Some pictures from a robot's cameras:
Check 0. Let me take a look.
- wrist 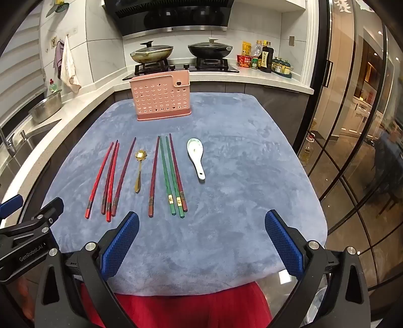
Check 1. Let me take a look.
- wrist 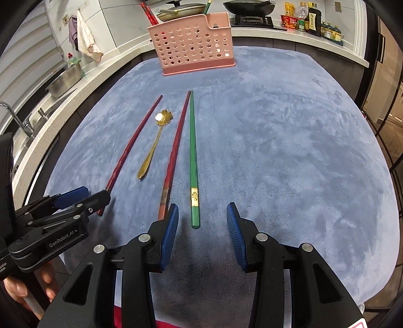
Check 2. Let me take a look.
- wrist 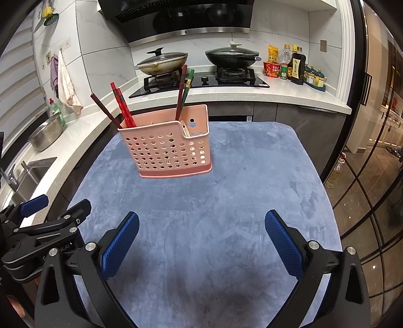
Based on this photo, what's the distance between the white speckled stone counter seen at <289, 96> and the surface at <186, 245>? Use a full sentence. The distance separating the white speckled stone counter seen at <289, 96> and the surface at <186, 245> is roughly 0.723 meters.
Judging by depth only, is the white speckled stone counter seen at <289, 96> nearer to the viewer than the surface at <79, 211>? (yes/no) no
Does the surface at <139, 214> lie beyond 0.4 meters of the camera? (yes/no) no
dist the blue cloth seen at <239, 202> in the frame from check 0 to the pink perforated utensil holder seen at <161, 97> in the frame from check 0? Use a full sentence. The estimated distance from the pink perforated utensil holder seen at <161, 97> in the frame from check 0 to the blue cloth seen at <239, 202> in the frame from check 0 is 0.377 meters.
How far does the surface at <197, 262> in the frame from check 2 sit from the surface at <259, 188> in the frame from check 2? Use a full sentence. The distance of the surface at <259, 188> in the frame from check 2 from the surface at <197, 262> in the frame from check 2 is about 0.199 meters.
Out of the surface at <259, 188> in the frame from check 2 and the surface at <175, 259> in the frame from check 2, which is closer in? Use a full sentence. Of the surface at <259, 188> in the frame from check 2 and the surface at <175, 259> in the frame from check 2, the one in front from the camera's view is the surface at <175, 259> in the frame from check 2.
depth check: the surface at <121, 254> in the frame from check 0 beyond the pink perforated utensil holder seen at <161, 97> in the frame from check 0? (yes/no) no
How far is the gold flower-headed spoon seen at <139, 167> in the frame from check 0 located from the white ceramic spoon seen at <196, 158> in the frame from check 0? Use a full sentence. The white ceramic spoon seen at <196, 158> in the frame from check 0 lies at a distance from the gold flower-headed spoon seen at <139, 167> in the frame from check 0 of about 0.132 meters.
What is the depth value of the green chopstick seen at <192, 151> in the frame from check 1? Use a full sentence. The estimated depth of the green chopstick seen at <192, 151> in the frame from check 1 from the camera is 0.183 meters.
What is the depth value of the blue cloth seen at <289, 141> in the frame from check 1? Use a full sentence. From where the picture was taken, the blue cloth seen at <289, 141> in the frame from check 1 is about 0.170 meters away.
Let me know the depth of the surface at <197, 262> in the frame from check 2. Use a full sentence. Seen from the camera, the surface at <197, 262> in the frame from check 2 lies at a depth of 0.232 meters.
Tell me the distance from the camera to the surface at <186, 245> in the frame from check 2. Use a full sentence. Looking through the camera, the surface at <186, 245> in the frame from check 2 is about 0.255 meters away.
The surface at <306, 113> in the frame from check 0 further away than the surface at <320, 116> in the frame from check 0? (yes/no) no
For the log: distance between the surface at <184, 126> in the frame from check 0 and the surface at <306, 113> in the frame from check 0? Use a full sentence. The straight-line distance between the surface at <184, 126> in the frame from check 0 and the surface at <306, 113> in the frame from check 0 is 1.010 meters.
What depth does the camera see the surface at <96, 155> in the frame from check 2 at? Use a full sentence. From the lens, the surface at <96, 155> in the frame from check 2 is about 0.550 meters away.
